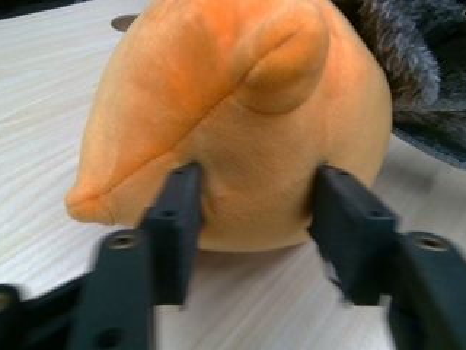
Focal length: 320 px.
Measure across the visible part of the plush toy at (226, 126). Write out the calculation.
Physical span ≈ 12.1 cm
Endpoints: (86, 126), (391, 126)
Span in the image = 391 − 86 = 305 px
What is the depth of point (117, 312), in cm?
5.1
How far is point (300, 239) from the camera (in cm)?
12.1
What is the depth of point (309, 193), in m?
0.10
